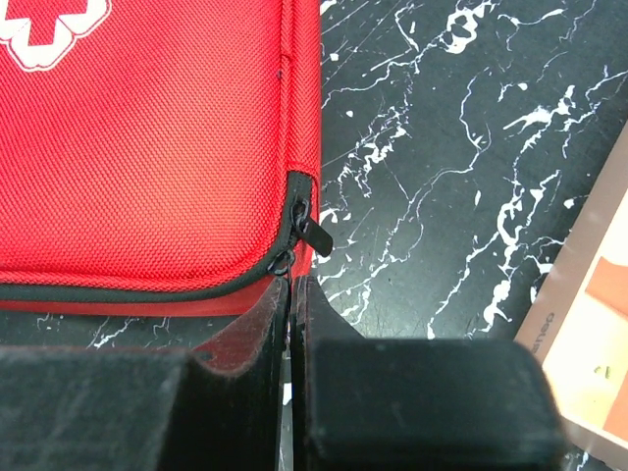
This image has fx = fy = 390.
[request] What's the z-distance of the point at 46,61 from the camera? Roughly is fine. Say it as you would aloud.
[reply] sixteen centimetres
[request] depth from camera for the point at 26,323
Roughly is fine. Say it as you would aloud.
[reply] twenty-three centimetres
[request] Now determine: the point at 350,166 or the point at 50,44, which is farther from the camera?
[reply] the point at 350,166
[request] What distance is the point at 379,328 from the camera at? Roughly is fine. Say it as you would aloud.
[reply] twenty-three centimetres
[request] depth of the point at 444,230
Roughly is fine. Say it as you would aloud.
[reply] twenty-four centimetres
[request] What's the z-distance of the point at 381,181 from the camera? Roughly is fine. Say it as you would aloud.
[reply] twenty-five centimetres
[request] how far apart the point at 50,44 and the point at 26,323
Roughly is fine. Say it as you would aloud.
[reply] sixteen centimetres
